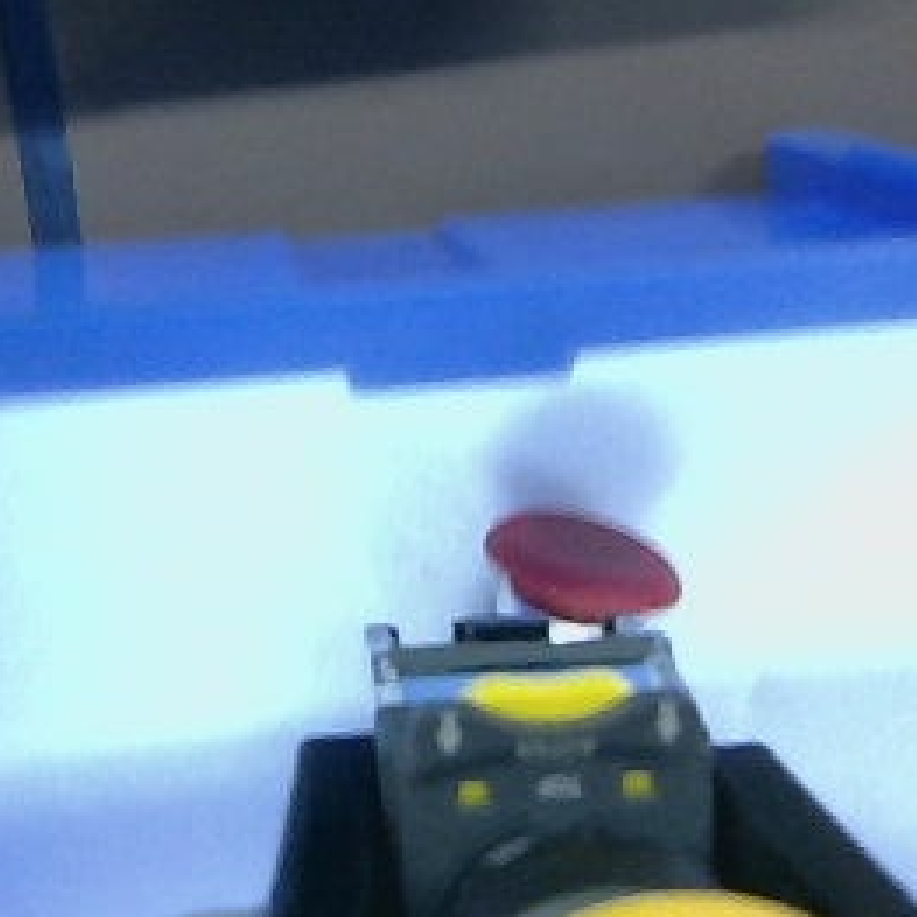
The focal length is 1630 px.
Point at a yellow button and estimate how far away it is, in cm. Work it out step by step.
Pixel: (537, 698)
Edges: (467, 696), (631, 696)
Apparent span = 631 - 467 = 164 px
Physical span: about 1.6 cm
Depth = focal length * physical span / apparent span = 1630 * 1.6 / 164 = 15.9 cm
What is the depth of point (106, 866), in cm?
32.9
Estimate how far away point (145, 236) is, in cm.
34.0
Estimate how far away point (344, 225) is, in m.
0.345
